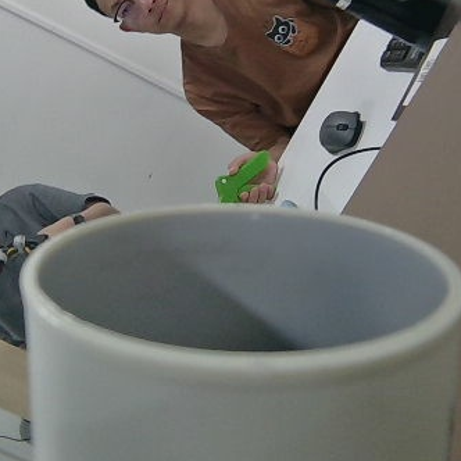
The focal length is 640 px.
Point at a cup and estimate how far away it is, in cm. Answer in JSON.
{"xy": [217, 339], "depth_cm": 16.1}
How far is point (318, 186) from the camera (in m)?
0.998
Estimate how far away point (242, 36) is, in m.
1.482
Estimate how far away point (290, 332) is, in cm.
15.8
